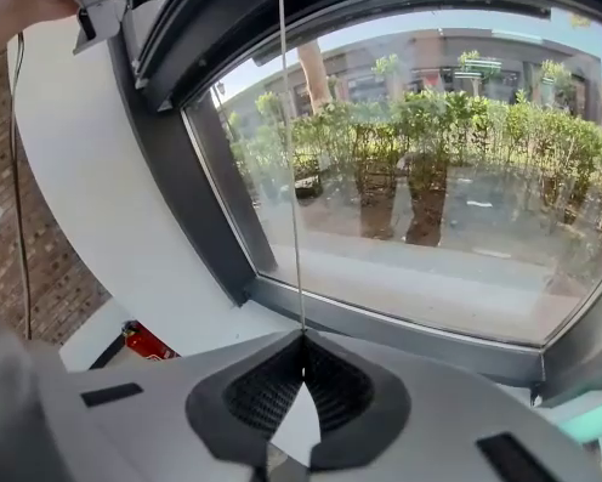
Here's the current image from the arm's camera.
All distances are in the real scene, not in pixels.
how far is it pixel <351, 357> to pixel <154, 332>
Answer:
62.7 cm
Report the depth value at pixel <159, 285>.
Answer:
43.7 cm
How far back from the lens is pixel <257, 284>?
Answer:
61.6 cm
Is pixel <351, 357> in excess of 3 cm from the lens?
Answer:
yes
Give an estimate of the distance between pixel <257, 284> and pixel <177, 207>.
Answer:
35.1 cm
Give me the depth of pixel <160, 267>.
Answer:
43.4 cm
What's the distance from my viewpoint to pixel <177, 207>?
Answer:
41.9 cm
